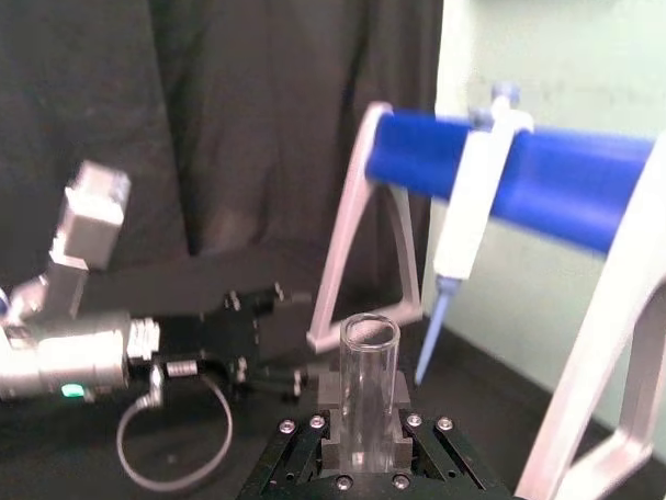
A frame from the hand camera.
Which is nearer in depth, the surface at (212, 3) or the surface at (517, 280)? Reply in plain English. The surface at (212, 3) sits closer.
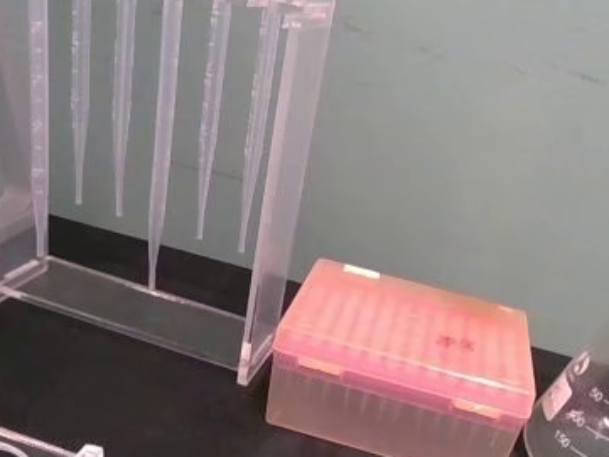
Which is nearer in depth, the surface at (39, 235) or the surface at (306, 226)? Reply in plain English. The surface at (39, 235) sits closer.
